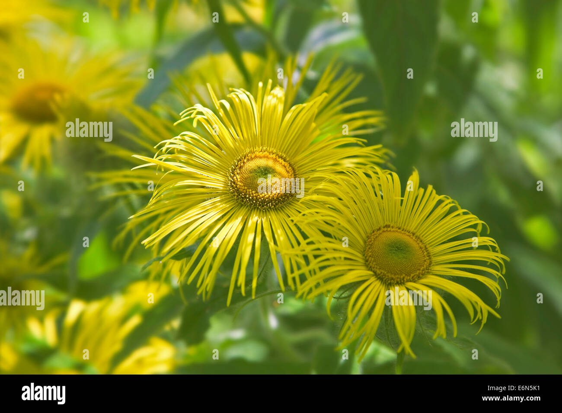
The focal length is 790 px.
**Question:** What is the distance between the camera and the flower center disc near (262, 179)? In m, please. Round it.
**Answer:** The camera is 0.36 m from the flower center disc near (262, 179).

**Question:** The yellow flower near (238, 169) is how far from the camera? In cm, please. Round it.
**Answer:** It's 37 cm away.

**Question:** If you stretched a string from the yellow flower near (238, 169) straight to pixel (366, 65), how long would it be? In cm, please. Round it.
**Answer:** It's about 15 cm.

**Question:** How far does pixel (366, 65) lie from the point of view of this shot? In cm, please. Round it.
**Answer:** Roughly 49 cm.

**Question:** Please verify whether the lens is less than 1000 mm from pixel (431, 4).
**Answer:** Yes

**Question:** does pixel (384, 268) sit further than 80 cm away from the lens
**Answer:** No

